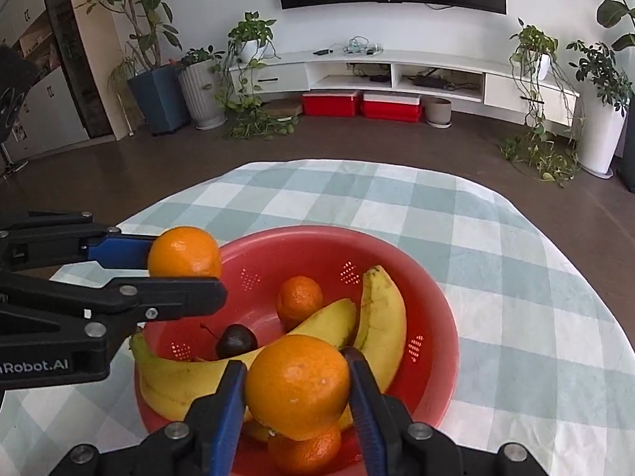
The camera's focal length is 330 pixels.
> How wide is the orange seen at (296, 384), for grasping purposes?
Maybe 3.5 centimeters.
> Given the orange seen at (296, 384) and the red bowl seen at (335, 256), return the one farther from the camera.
Probably the red bowl.
